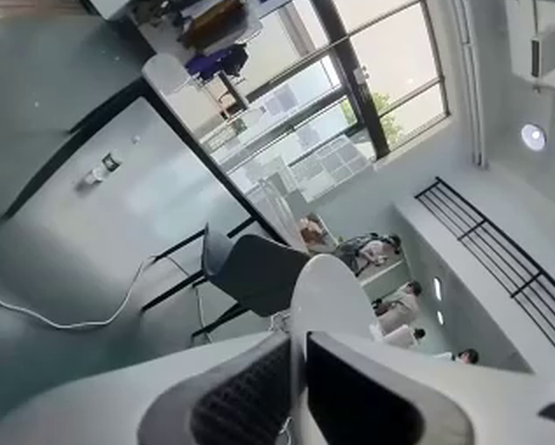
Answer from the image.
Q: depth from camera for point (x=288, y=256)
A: About 3.0 ft
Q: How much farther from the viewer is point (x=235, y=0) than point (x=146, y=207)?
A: About 3.1 ft
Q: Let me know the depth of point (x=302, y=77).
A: About 13.2 ft
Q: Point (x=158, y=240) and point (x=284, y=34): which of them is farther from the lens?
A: Point (x=284, y=34)
